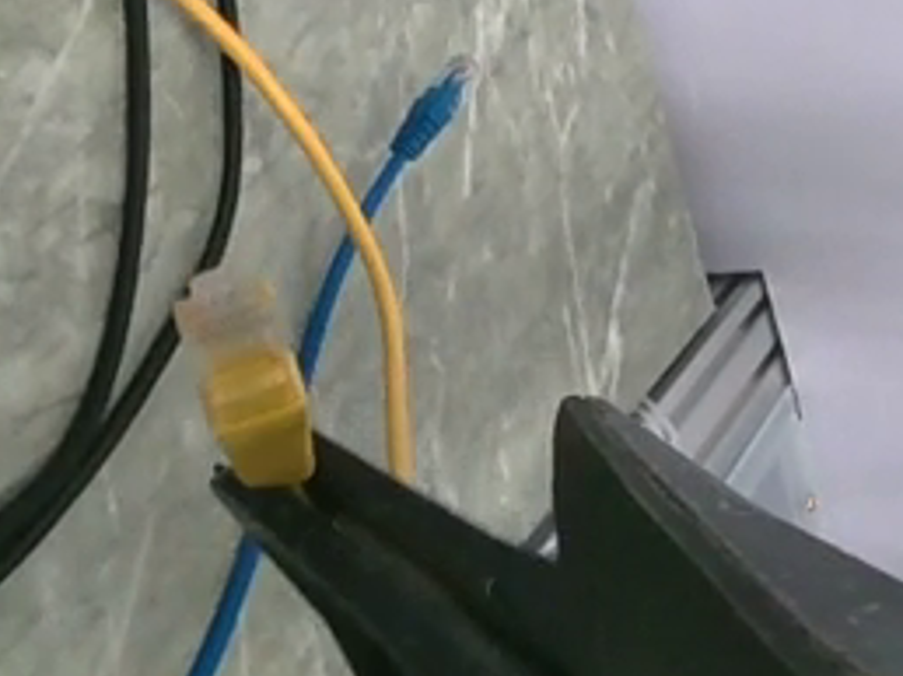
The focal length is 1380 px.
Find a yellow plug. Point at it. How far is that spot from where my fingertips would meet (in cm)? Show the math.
Where the fingertips would meet: pixel (245, 417), depth: about 14.9 cm
Yellow plug: pixel (253, 387), depth: about 17.4 cm
Forward = object depth - fingertip depth = 17.4 - 14.9 = 2.5 cm
Right of the fingertips: about 0.0 cm
Down from the fingertips: about -0.1 cm
Straight-line distance = sqrt(forward^2 + right^2 + down^2) = sqrt(2.5^2 + 0.0^2 + (-0.1)^2) = 2.5 cm
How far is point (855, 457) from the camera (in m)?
0.772
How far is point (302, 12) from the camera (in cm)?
47.5
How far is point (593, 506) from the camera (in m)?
0.124
